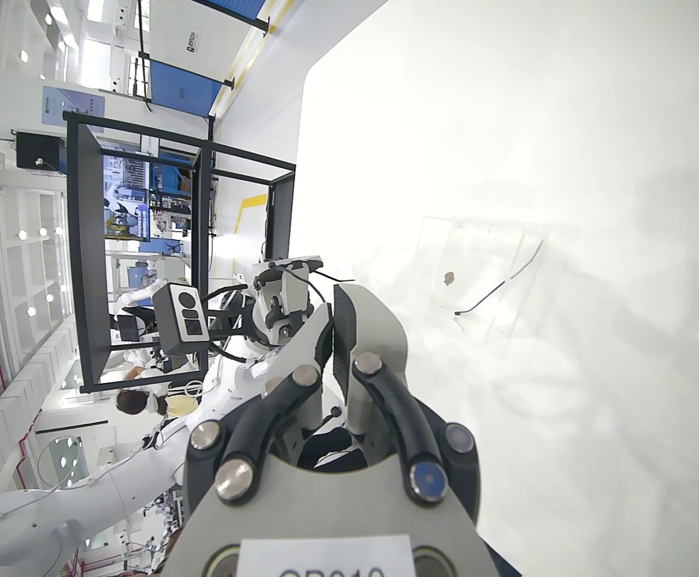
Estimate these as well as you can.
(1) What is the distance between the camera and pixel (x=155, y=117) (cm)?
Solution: Looking through the camera, pixel (x=155, y=117) is about 292.7 centimetres away.
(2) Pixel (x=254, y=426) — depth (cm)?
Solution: The range from the camera to pixel (x=254, y=426) is 6.7 centimetres.
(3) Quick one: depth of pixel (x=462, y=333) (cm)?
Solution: In camera coordinates, pixel (x=462, y=333) has a depth of 27.0 centimetres.
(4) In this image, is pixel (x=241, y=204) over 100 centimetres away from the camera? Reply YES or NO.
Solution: YES
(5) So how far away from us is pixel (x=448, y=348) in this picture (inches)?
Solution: In camera coordinates, pixel (x=448, y=348) has a depth of 11.2 inches.
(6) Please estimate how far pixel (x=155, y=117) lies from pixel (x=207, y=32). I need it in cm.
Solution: The distance of pixel (x=155, y=117) from pixel (x=207, y=32) is about 140.9 centimetres.
